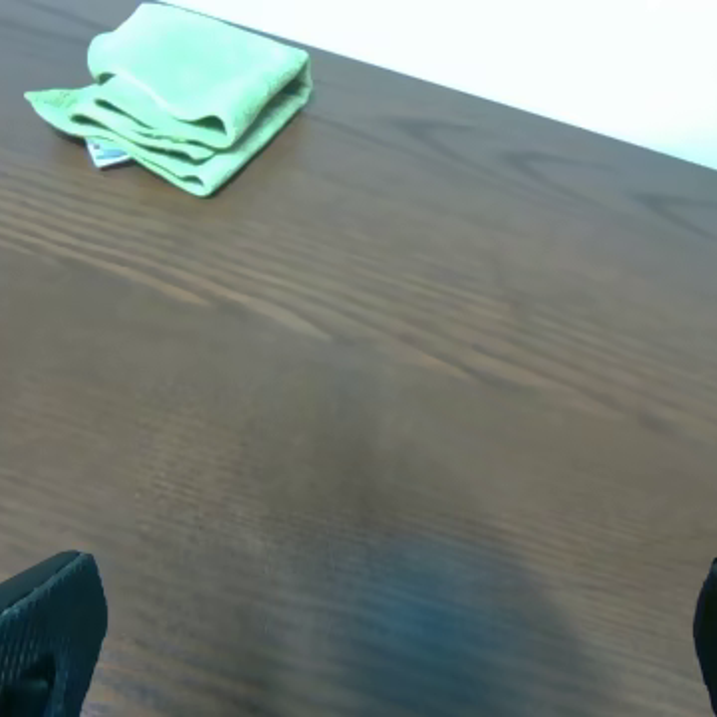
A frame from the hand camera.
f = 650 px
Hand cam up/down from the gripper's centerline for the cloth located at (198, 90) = up
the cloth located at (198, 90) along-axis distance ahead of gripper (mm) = 354
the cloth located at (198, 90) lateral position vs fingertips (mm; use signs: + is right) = -121
